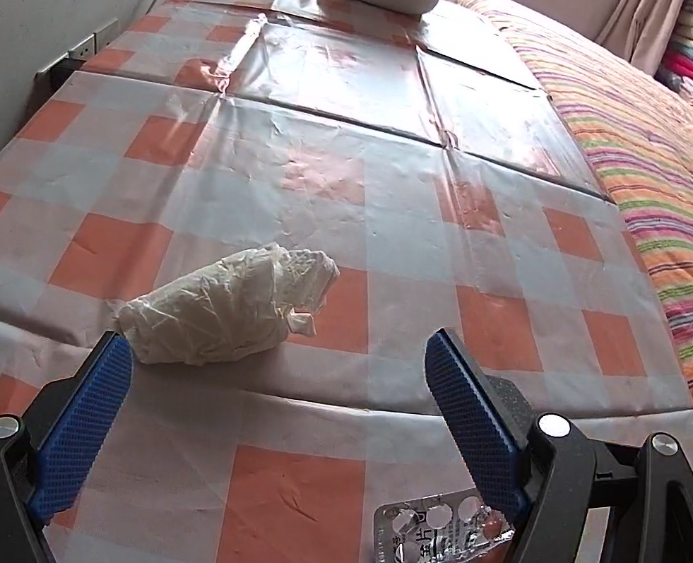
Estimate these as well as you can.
**Question:** Which of the crumpled white tissue located at (x=228, y=307) and the checked desk located at (x=345, y=158) is at the front, depth-wise?
**Answer:** The crumpled white tissue

**Question:** Which of the spot at (x=368, y=305) and the spot at (x=588, y=5) is at the front, depth-wise?
**Answer:** The spot at (x=368, y=305)

**Question:** Which of the spot at (x=66, y=423) and the used foil pill pack located at (x=437, y=540) is at the front, depth-wise?
**Answer:** The spot at (x=66, y=423)

**Question:** Which of the spot at (x=232, y=424) and the spot at (x=352, y=157) is at the front, depth-wise?
**Answer:** The spot at (x=232, y=424)

